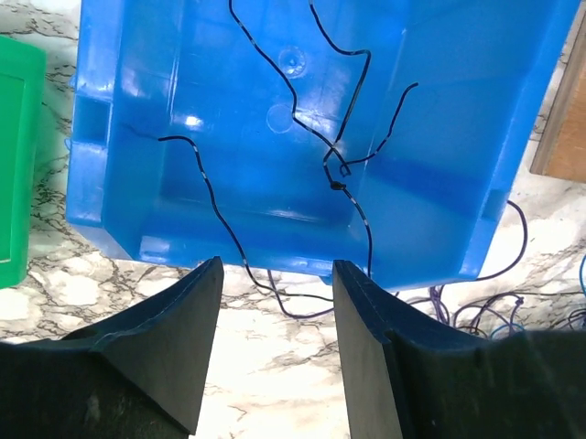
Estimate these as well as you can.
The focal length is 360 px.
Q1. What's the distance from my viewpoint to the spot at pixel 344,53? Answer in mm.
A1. Approximately 213 millimeters.

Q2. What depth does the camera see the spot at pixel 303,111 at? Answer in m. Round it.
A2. Approximately 0.22 meters.

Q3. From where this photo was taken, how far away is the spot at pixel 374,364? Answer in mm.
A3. Approximately 79 millimeters.

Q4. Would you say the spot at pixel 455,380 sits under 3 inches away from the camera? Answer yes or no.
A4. Yes.

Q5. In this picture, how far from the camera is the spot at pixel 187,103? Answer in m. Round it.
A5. Approximately 0.20 meters.

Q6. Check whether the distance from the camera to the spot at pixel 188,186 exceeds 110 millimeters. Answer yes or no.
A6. Yes.

